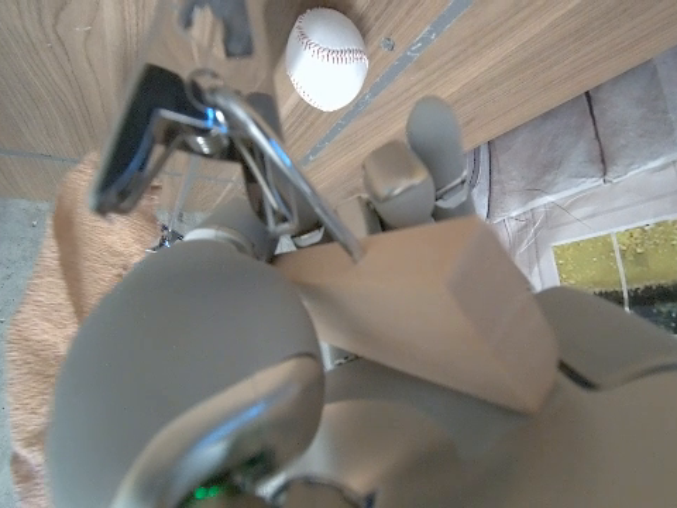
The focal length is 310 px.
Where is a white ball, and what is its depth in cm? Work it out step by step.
Position in the image: (325, 44)
Edges: (287, 59), (367, 59)
Span in pixels = 367 - 287 = 80 px
Real span ≈ 6.8 cm
Distance from the camera = focal length * real span / span in pixels = 310 * 6.8 / 80 = 26.4 cm
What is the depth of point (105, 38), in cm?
28.1
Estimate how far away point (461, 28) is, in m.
0.307
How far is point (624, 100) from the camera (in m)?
0.404
